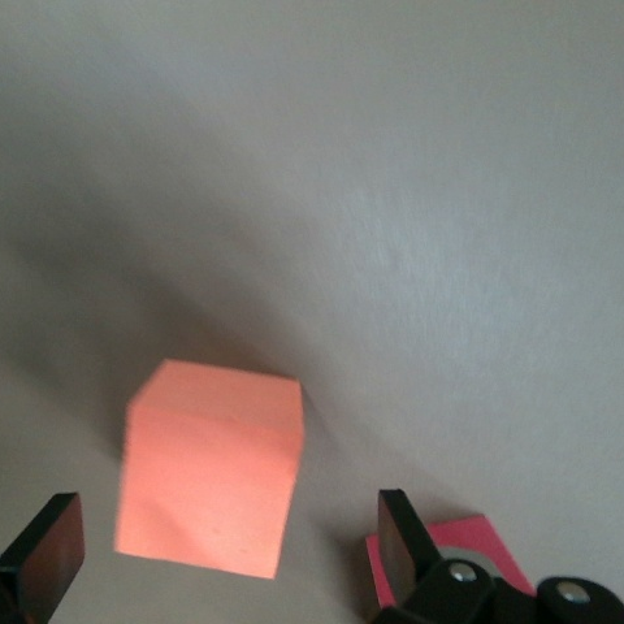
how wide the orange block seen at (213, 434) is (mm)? 59 millimeters
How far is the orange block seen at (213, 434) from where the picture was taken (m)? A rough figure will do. 0.17 meters
